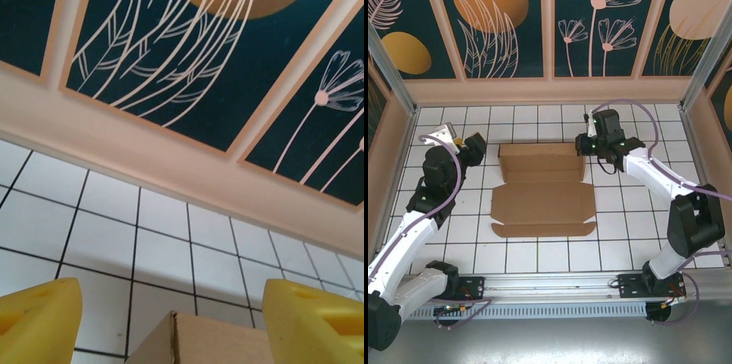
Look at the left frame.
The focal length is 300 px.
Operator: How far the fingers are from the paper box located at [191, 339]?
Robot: 0.151 meters.
